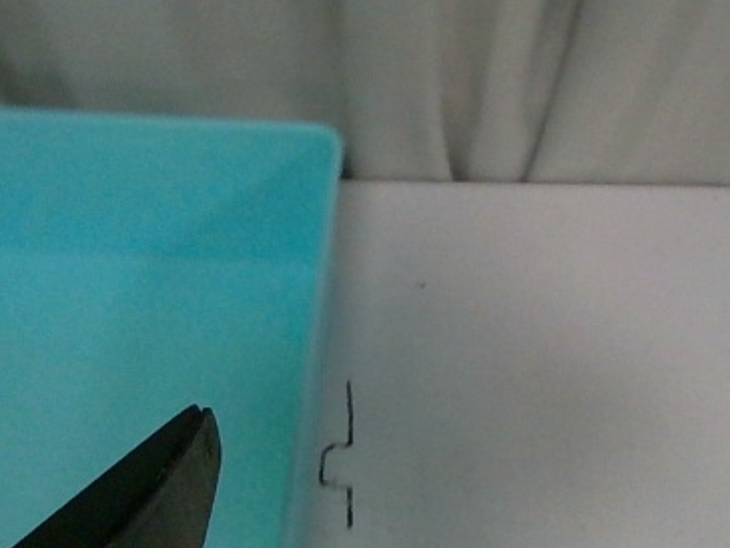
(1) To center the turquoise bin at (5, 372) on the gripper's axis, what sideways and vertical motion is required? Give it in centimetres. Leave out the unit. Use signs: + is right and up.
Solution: [-23.1, -18.1]
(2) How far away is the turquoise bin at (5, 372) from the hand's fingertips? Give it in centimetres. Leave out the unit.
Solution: 37.4
